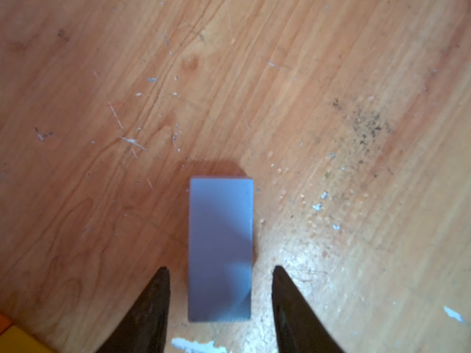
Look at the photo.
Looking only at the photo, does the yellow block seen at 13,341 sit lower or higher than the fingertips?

lower

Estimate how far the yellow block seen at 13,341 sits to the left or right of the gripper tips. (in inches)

left 3.6

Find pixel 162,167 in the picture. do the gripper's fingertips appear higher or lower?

lower

